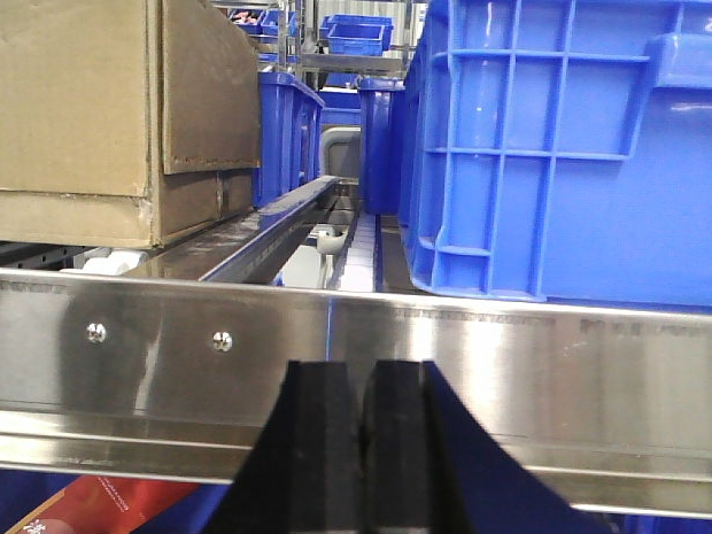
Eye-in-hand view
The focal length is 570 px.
| line length the ribbed blue plastic bin at [567, 141] to the spot at pixel [123, 325] | 231 mm |
| 3D dist the spot at pixel [519, 343] to the spot at pixel [41, 169] | 325 mm |
| depth of the ribbed blue plastic bin at [567, 141] | 285 mm |
| Euclidean the spot at pixel [470, 124]–the spot at pixel [680, 32] | 103 mm |
| the spot at pixel [123, 325] depth | 260 mm |
| the spot at pixel [680, 32] vs the spot at pixel [41, 169] nearer | the spot at pixel [680, 32] |
| line length the spot at pixel [442, 338] to the spot at pixel [583, 237] | 96 mm |
| the spot at pixel [470, 124] distance to camera | 290 mm |
